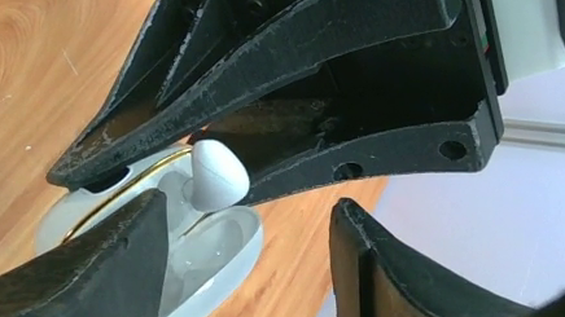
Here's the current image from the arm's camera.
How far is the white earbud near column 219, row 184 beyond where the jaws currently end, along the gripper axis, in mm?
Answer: 10 millimeters
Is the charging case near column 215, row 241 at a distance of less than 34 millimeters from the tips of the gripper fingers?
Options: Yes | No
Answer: Yes
